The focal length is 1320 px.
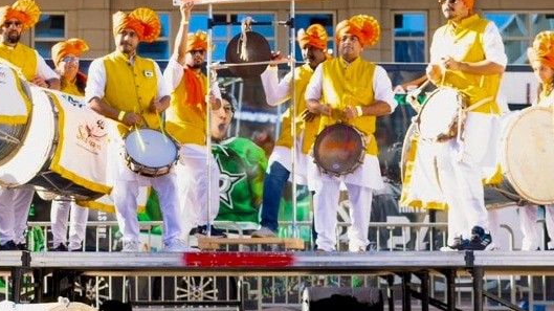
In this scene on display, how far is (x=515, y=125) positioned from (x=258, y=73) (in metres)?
2.17

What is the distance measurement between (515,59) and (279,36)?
3.80m

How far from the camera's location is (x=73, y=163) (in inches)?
391

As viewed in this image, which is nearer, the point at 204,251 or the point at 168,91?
the point at 204,251

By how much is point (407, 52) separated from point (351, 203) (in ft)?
34.5

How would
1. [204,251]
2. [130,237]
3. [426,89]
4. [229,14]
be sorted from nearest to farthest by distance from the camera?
[204,251]
[130,237]
[426,89]
[229,14]

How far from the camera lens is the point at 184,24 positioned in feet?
34.2

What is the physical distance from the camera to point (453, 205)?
10.0 m

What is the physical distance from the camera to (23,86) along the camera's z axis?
30.3ft

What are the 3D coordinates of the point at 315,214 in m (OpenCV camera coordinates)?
(0.31, 0.47, 10.55)

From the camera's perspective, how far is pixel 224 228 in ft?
51.9

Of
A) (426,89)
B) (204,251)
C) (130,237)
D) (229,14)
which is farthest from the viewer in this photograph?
(229,14)

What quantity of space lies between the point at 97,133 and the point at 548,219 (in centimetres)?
372

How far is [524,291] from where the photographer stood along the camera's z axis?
46.6 feet

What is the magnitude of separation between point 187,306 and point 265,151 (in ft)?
15.1

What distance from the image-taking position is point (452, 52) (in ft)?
33.7

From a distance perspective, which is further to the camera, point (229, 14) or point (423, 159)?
point (229, 14)

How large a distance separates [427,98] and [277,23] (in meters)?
1.31

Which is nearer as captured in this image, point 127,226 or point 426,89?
point 127,226

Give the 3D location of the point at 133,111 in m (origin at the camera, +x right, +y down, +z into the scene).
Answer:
(-1.09, -0.33, 10.20)

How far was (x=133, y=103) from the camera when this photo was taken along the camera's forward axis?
10250 mm

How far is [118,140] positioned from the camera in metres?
10.2

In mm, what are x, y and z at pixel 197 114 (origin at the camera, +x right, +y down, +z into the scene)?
(-649, -333, 10966)
